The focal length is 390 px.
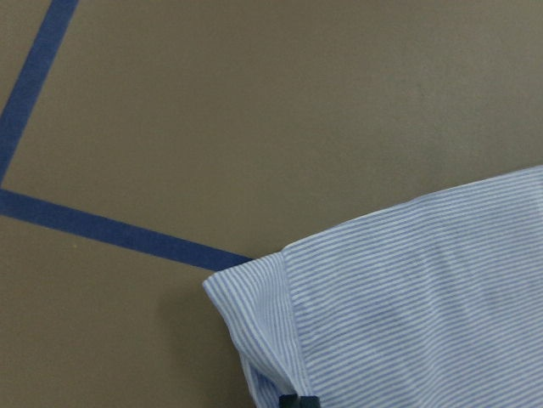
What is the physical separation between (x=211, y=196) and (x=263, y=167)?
2.9 centimetres

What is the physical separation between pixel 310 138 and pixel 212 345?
0.11m

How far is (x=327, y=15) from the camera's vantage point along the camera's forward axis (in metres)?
0.21

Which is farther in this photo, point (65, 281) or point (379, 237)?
point (379, 237)

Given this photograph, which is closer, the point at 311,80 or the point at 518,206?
the point at 311,80

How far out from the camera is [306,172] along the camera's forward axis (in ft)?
0.64

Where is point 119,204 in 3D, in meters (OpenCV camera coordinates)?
(-0.065, -0.001, 0.168)

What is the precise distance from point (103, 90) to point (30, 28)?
0.128 feet

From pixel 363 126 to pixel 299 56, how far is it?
4.9 cm

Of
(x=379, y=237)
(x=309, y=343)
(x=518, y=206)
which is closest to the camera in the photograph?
(x=309, y=343)

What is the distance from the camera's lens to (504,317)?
210 millimetres

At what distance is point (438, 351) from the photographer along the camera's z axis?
0.631 feet

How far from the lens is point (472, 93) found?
0.762 ft

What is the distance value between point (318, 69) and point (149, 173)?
10.1 centimetres

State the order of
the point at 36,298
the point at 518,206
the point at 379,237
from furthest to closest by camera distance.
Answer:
the point at 518,206
the point at 379,237
the point at 36,298

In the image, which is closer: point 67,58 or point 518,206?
point 67,58

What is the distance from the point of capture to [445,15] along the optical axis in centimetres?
23.6

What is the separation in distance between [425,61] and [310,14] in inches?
2.83

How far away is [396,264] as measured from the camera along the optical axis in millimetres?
197

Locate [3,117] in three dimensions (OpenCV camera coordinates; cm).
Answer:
(-10.9, -3.6, 16.0)

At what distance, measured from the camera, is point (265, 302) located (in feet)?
0.55

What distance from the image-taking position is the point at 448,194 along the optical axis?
0.22m

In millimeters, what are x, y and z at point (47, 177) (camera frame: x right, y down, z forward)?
(-92, -12, 161)
